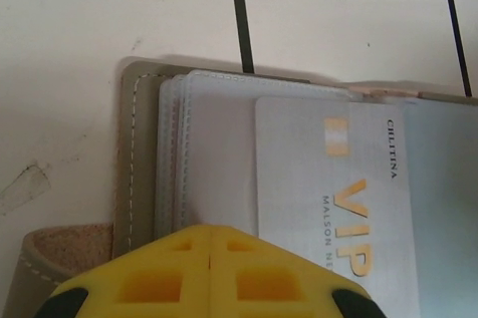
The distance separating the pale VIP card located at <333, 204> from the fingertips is 4.0 cm.
